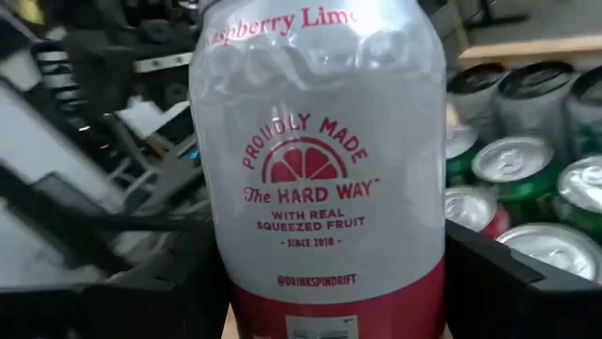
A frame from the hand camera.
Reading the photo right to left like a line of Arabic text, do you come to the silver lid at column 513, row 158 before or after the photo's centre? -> Before.
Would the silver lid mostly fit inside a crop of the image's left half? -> No.
